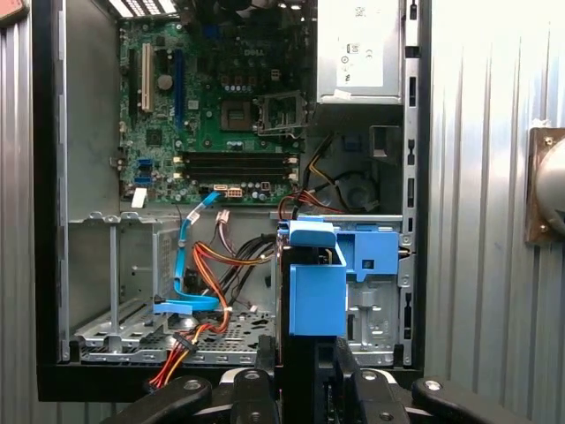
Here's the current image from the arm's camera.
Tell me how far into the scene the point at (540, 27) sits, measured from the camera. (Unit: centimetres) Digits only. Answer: 48.0
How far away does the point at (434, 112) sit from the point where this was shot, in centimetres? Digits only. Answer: 48.1
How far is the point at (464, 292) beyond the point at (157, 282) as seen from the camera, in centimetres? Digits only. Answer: 14.6
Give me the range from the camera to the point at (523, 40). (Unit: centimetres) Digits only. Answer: 48.0
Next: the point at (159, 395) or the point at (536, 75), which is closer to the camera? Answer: point at (159, 395)
